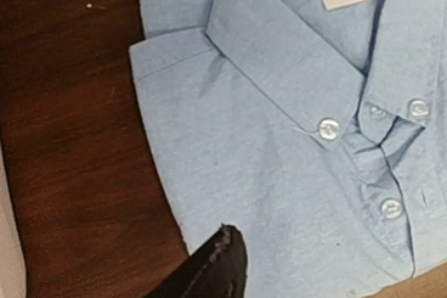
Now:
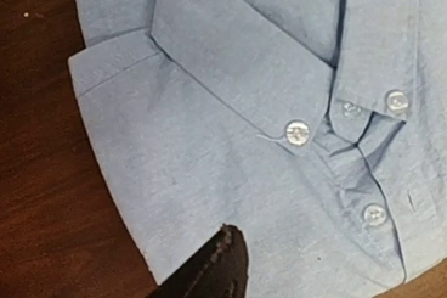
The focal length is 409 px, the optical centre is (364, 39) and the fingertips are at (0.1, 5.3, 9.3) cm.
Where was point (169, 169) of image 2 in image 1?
[213, 151]
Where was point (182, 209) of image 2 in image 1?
[220, 188]
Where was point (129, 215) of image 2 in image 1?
[172, 189]
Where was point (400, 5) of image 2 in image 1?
[426, 25]
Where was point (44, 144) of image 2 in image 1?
[94, 122]
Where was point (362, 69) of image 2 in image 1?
[390, 78]
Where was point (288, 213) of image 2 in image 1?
[315, 200]
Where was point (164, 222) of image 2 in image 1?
[202, 199]
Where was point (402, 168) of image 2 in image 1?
[419, 169]
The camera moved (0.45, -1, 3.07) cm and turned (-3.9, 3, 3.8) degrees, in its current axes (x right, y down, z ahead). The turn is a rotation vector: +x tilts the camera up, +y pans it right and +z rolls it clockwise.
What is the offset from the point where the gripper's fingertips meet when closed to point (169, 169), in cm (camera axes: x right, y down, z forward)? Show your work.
Match in image 1: (213, 151)
Lens distortion: too large to triangulate
Estimated depth ≈ 17.2 cm
Right of the camera ≈ -9.2 cm
Down from the camera ≈ 6.2 cm
Offset = (right, down, depth) - fingertips = (-9.2, 6.2, 17.2) - (0.1, 5.3, 9.3) = (-9.3, 0.9, 7.9) cm
Between the fingers? no
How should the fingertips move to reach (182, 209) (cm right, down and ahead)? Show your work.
Match in image 1: (220, 188)
Lens distortion: too large to triangulate
Estimated depth ≈ 17.2 cm
Right of the camera ≈ -8.8 cm
Down from the camera ≈ 8.2 cm
Offset = (right, down, depth) - fingertips = (-8.8, 8.2, 17.2) - (0.1, 5.3, 9.3) = (-8.9, 2.9, 7.9) cm
Between the fingers? no
